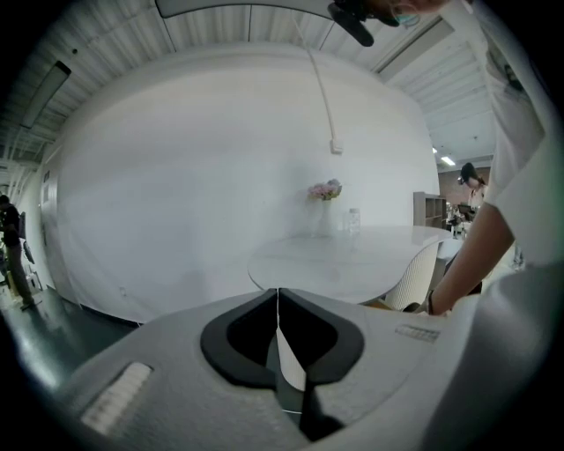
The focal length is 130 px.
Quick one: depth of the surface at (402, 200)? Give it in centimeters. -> roughly 101.3cm
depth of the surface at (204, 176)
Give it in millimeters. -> roughly 709mm
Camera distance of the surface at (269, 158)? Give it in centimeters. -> roughly 77.2cm
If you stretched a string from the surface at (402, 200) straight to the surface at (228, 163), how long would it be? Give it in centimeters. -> roughly 151.1cm
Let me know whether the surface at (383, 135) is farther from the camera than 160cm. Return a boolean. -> false
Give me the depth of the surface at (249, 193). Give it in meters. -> roughly 0.764m
